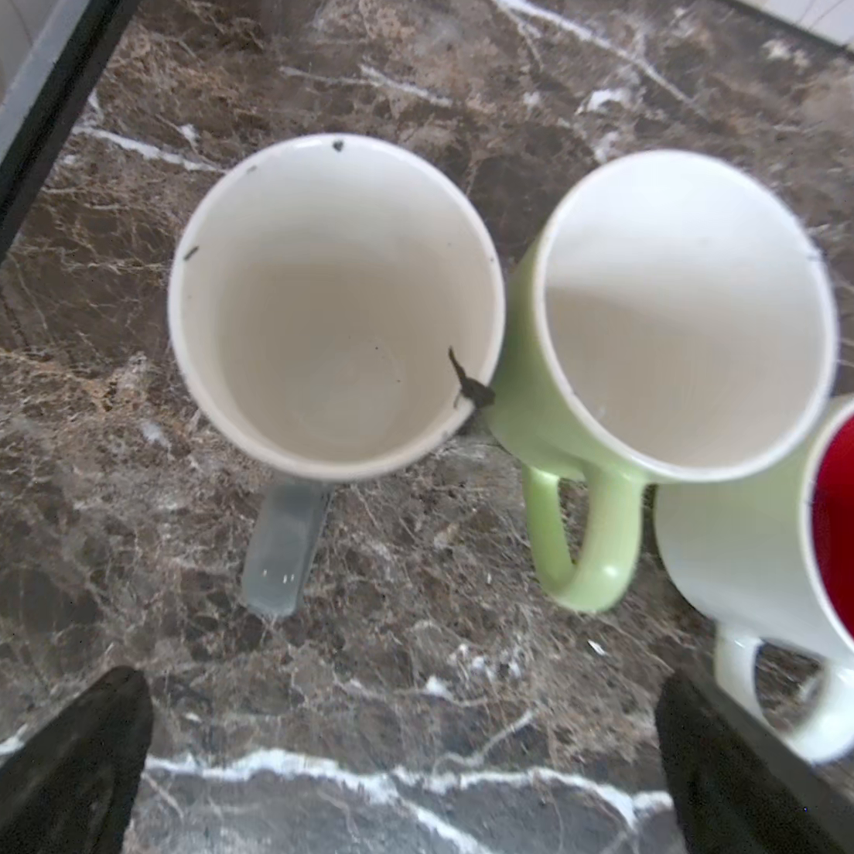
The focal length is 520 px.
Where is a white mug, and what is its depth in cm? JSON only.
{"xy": [329, 215], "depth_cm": 14.6}
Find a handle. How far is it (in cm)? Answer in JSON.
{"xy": [824, 737], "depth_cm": 16.1}
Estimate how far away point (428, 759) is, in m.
0.204
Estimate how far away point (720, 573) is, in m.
0.187
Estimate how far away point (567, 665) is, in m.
0.216
